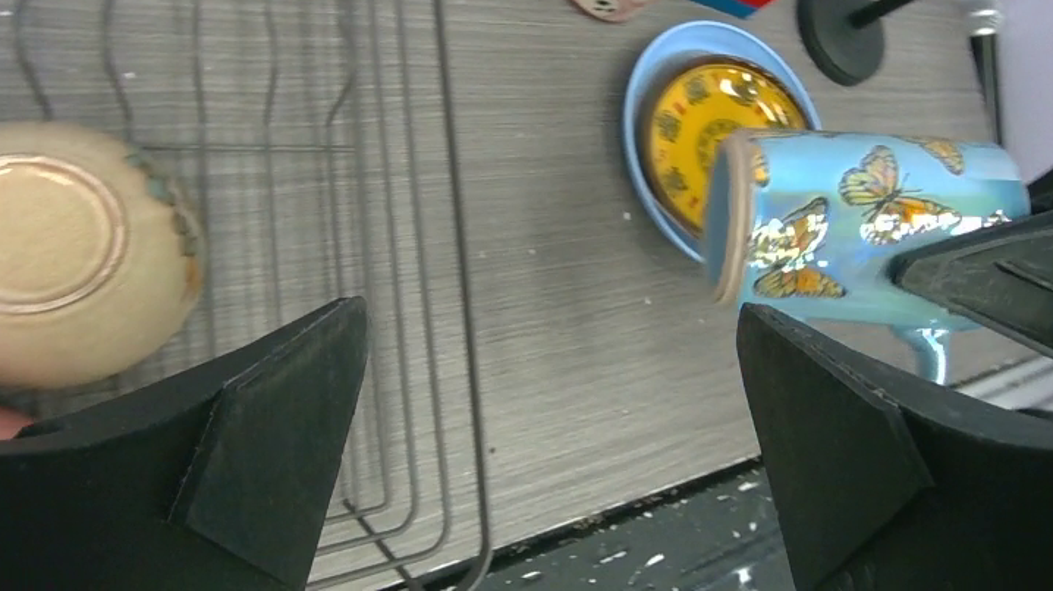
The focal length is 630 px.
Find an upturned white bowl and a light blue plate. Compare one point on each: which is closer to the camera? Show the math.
Upturned white bowl: pixel (52, 254), depth ≈ 22.7 cm
Light blue plate: pixel (657, 62), depth ≈ 46.1 cm
Compare the depths: 22.7 < 46.1
Answer: upturned white bowl
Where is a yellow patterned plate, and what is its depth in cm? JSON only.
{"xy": [703, 122], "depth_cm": 48.3}
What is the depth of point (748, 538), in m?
0.456
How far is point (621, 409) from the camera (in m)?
0.426
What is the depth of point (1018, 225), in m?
0.236
